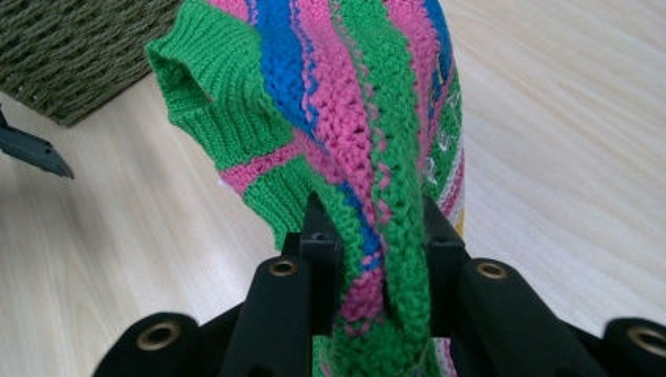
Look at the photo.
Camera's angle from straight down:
25 deg
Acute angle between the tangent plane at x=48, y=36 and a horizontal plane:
86 deg
